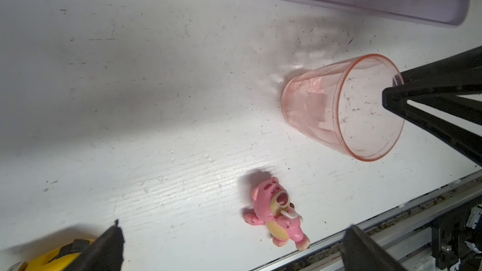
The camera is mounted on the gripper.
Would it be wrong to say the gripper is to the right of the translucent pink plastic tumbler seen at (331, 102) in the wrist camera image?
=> yes
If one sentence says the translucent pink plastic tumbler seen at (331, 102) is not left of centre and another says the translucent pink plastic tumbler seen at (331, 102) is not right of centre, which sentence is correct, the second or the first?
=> the first
